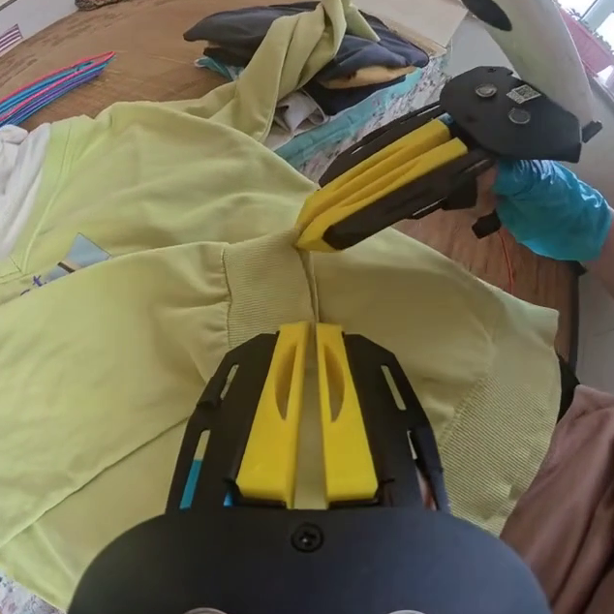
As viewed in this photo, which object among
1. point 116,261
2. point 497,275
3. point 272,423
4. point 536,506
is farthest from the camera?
point 497,275

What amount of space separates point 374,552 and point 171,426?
9.32 inches

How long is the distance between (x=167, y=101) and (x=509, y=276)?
1.659 metres

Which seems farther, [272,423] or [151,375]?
[151,375]

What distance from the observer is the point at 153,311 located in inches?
9.47

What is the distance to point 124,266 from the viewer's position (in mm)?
242

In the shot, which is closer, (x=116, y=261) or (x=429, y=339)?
(x=429, y=339)

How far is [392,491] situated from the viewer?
0.055 metres

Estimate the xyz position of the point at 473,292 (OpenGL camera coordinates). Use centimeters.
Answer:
(14.9, 1.4, -21.8)

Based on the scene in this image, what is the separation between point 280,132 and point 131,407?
42.5 centimetres

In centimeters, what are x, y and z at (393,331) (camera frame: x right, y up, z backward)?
(7.0, -1.9, -21.3)

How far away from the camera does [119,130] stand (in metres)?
0.307

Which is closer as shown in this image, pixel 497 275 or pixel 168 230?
pixel 168 230

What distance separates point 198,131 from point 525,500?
54.0cm

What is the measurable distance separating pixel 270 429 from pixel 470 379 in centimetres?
17.9

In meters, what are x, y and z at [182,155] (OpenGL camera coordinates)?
(-0.161, 0.196, -0.303)

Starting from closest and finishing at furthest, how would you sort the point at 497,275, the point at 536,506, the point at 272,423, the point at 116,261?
the point at 272,423 → the point at 536,506 → the point at 116,261 → the point at 497,275

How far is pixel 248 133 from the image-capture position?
0.340 m

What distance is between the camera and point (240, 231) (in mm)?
278

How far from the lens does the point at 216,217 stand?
283 mm

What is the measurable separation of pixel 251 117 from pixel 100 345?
13.61 inches

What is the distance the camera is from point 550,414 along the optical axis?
15.7cm

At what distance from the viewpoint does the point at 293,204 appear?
0.288 m
